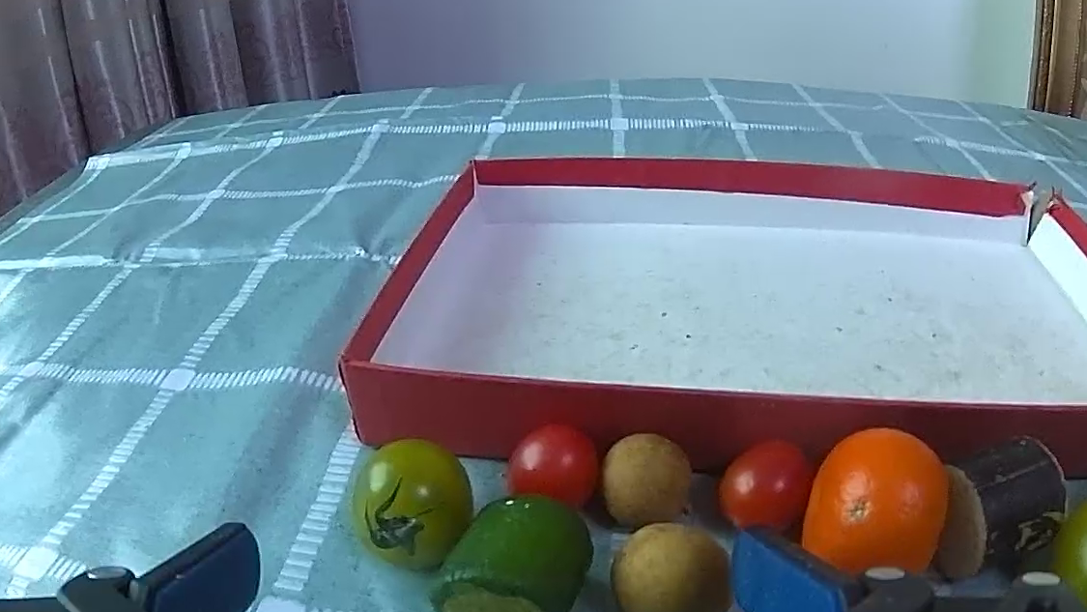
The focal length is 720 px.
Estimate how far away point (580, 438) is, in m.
0.199
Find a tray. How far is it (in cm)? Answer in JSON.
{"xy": [723, 307], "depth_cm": 28.9}
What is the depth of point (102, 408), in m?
0.264
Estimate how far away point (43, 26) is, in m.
0.722
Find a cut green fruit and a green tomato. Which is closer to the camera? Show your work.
Cut green fruit: at (514, 573), depth ≈ 15.8 cm
Green tomato: at (412, 500), depth ≈ 17.8 cm
Compare the depths: 15.8 < 17.8
Answer: cut green fruit
